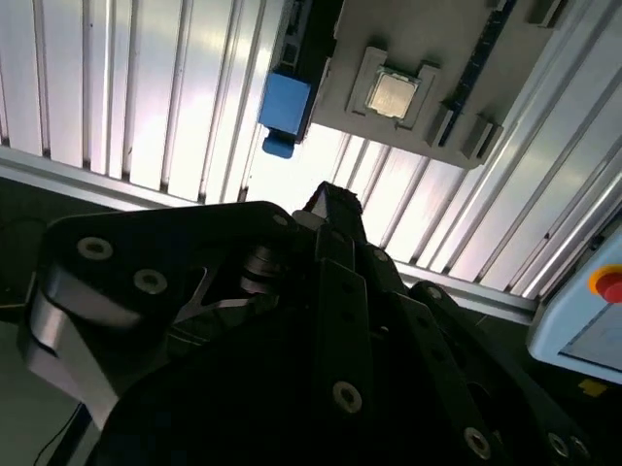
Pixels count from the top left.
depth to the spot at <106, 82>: 13.7 inches
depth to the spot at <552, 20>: 11.0 inches
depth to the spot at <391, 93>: 12.6 inches
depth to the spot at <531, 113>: 13.4 inches
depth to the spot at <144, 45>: 13.0 inches
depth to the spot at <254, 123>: 14.2 inches
